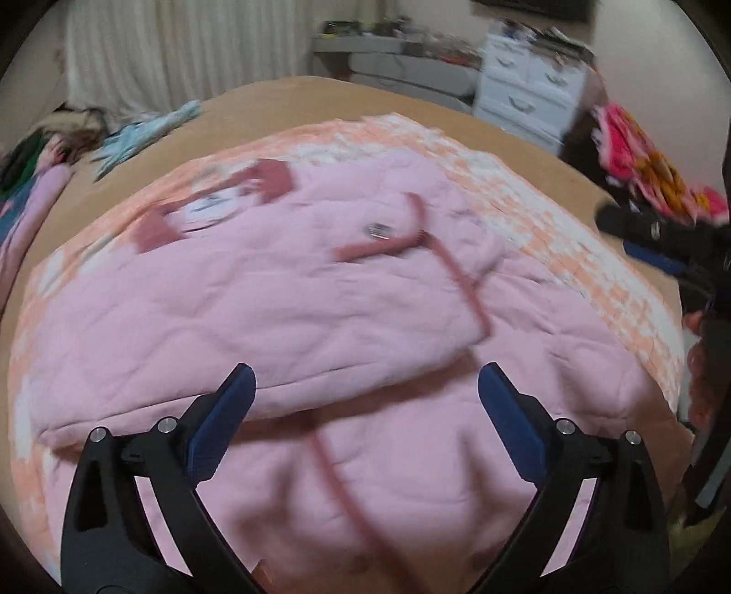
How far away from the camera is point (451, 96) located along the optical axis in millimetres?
1238

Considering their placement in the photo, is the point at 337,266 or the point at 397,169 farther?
the point at 397,169

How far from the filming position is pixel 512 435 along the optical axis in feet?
0.249

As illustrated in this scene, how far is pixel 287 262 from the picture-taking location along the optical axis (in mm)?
197

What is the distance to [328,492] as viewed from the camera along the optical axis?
13.0 centimetres

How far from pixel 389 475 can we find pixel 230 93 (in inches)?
61.86

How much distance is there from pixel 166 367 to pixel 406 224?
20.9cm

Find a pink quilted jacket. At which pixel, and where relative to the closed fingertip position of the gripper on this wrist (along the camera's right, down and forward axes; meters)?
(292, 302), offset (-0.046, -0.028, 0.043)

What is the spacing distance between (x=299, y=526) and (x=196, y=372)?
0.107 metres

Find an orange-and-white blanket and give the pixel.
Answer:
[540, 228]

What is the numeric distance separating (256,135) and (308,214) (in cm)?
47.4

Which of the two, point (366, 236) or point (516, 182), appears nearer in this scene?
point (366, 236)

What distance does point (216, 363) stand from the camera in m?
0.142

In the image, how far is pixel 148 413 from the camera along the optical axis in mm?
115

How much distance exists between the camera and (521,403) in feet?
0.253

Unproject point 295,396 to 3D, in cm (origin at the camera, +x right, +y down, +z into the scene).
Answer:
(-3.9, 6.0, 14.8)

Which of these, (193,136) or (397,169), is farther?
(193,136)

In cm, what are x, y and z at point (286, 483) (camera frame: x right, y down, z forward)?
(-4.6, 11.4, 13.3)

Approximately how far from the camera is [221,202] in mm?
325
